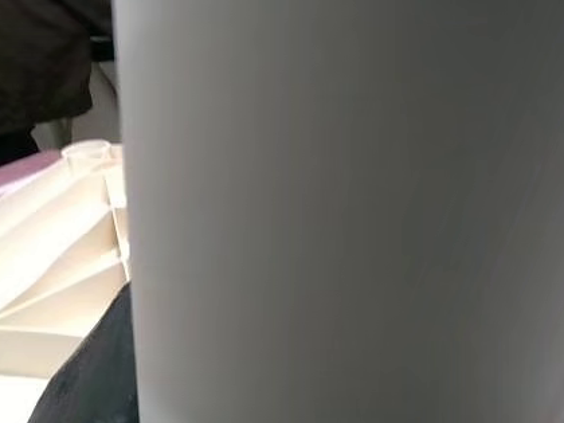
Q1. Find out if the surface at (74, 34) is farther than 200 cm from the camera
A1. no

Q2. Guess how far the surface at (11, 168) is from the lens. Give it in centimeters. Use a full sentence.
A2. The surface at (11, 168) is at a depth of 71.5 cm.

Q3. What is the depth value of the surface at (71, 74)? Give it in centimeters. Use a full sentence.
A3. In camera coordinates, the surface at (71, 74) has a depth of 88.4 cm.

